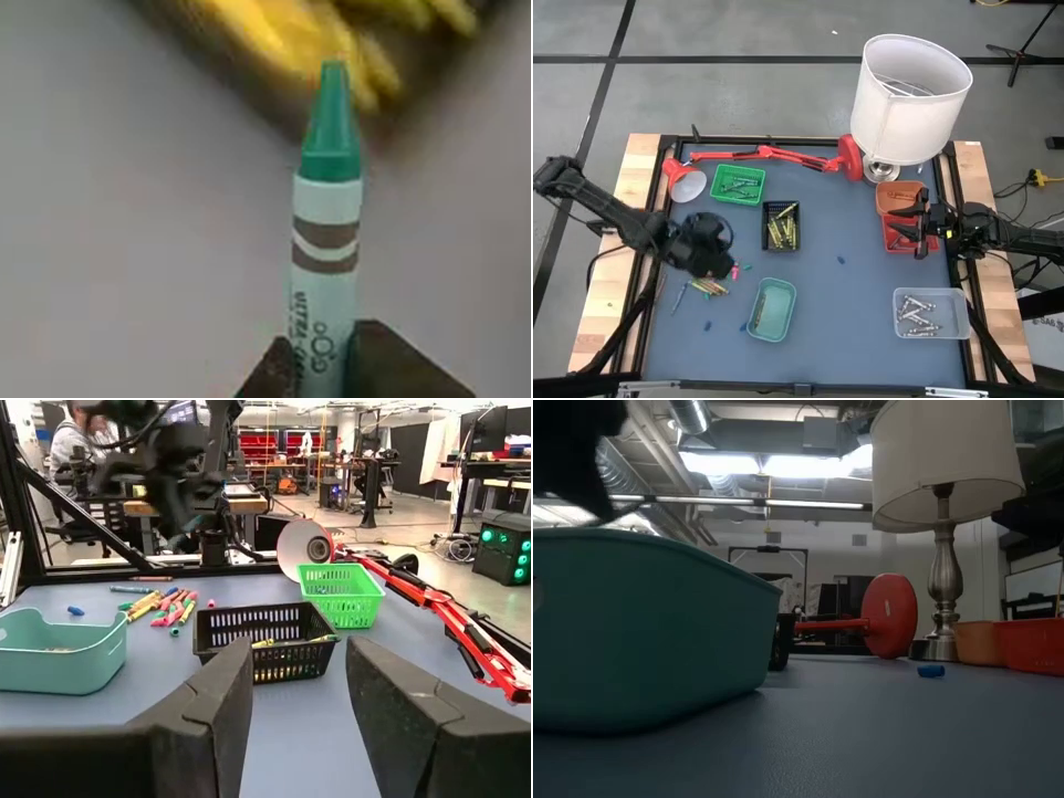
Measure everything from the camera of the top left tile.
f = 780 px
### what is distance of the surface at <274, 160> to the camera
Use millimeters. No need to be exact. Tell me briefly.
I'd say 267 mm.

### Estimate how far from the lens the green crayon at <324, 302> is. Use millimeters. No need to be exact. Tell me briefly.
Close to 100 mm.

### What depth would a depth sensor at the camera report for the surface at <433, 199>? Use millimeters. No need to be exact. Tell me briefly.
About 275 mm from the camera.

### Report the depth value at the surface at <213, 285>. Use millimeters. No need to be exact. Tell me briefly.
250 mm from the camera.

